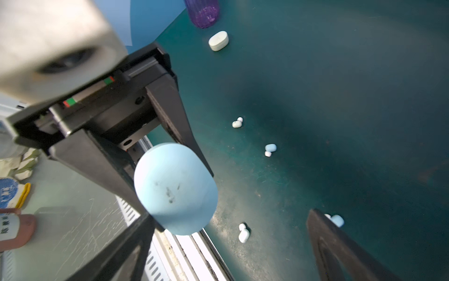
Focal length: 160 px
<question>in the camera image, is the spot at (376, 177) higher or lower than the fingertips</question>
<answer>higher</answer>
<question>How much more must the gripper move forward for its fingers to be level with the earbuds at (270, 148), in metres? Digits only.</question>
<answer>0.215</answer>
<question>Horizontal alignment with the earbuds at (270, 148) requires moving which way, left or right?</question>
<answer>right</answer>
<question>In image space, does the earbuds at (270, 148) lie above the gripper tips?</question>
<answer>yes</answer>
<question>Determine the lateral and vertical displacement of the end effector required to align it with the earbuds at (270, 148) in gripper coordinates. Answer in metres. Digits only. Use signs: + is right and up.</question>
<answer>0.087, -0.086</answer>
